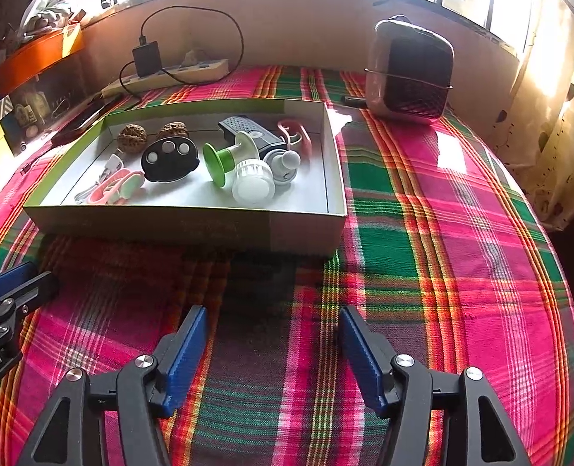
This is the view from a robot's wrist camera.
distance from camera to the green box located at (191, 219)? It's about 12.4 cm away.
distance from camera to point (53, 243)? It's about 14.2 cm away.
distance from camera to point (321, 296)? It's about 13.1 cm away.
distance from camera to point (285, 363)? It's about 10.8 cm away.
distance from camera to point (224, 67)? It's about 37.7 cm away.
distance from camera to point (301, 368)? It's about 10.6 cm away.
